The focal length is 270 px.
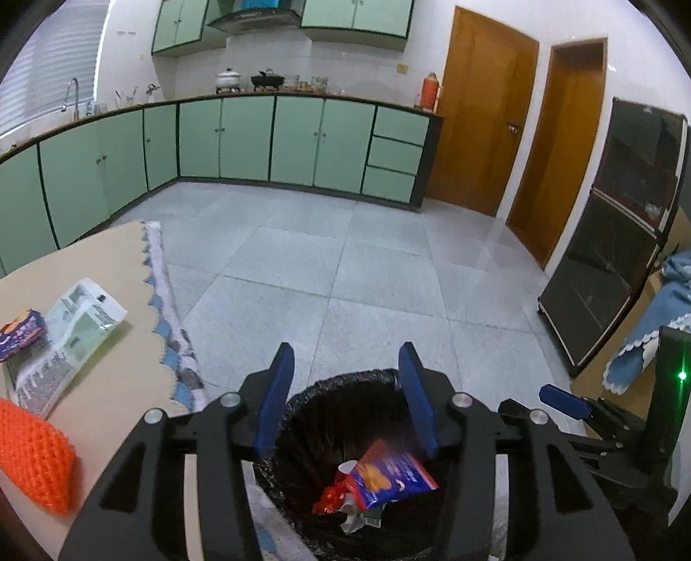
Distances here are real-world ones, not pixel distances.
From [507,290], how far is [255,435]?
5.183 ft

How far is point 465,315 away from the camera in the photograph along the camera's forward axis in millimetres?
1103

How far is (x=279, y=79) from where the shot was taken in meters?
1.686

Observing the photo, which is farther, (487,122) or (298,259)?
(487,122)

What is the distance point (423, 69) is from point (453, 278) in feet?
6.291

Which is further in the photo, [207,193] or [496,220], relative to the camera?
[496,220]

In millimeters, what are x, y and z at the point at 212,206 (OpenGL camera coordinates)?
(-915, 513, -1645)

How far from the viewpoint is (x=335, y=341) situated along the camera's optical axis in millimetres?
890

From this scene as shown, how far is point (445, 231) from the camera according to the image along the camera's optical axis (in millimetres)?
1840

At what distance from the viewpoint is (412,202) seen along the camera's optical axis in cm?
198.4

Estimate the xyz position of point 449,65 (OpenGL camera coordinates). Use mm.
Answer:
(922, 1931, -1695)

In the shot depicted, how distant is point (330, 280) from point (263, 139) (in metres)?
1.392

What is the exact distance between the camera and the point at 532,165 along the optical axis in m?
1.934

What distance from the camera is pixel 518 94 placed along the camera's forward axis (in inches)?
66.97

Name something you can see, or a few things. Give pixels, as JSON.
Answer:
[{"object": "orange knitted net pouch", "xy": [32, 458]}, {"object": "red wrapper", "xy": [329, 499]}]

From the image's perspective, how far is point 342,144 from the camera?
1789 millimetres

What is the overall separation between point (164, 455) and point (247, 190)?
7.111 ft

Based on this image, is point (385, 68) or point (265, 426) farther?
point (385, 68)
